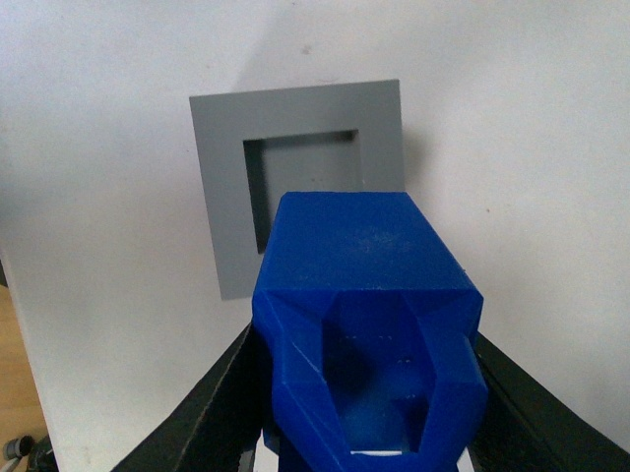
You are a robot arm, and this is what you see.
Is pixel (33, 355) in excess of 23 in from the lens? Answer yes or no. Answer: No.
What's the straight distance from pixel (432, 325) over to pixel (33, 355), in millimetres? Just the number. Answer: 276
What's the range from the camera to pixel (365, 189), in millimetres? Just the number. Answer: 176
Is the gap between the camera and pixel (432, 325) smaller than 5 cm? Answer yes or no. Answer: No.
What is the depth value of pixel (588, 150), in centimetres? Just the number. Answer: 27.5
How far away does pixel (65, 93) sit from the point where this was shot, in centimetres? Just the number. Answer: 22.8
